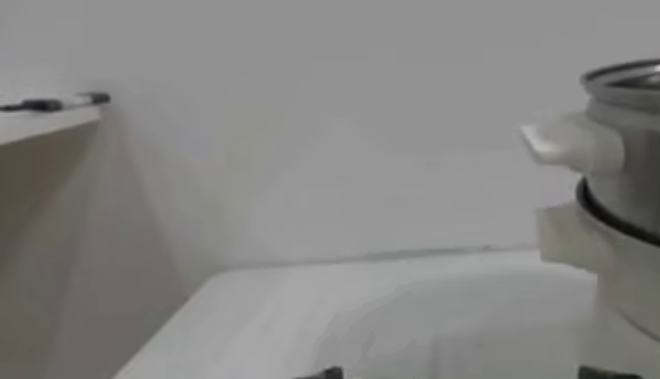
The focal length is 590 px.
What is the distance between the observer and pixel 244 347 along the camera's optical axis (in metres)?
0.548

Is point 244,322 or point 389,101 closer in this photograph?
point 244,322

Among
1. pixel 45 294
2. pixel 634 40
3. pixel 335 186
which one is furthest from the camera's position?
pixel 45 294

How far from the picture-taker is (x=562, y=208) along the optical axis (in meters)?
0.361

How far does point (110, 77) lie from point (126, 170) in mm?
106

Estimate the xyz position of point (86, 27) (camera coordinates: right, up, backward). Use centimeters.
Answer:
(-25.9, 17.3, -70.8)

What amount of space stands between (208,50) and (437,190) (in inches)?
11.59

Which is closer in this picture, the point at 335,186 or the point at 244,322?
the point at 244,322

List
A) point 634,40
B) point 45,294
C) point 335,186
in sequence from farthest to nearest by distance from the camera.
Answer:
1. point 45,294
2. point 335,186
3. point 634,40

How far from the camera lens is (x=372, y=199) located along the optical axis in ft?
2.282

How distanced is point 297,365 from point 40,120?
34.2 centimetres

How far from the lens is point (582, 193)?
1.119 feet

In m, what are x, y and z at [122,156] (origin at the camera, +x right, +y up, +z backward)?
(-0.237, 0.036, -0.740)

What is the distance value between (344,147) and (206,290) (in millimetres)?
227

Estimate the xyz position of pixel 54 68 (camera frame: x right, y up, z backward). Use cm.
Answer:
(-30.1, 13.2, -72.8)

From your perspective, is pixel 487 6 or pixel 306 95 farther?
pixel 306 95

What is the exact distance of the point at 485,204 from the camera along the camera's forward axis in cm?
67.0

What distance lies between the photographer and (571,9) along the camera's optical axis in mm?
597

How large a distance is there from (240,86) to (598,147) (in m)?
0.477

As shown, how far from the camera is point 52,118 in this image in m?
0.632

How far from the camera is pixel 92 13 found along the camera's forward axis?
0.702m

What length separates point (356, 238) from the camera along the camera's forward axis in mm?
713

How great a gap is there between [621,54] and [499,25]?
13.3 cm
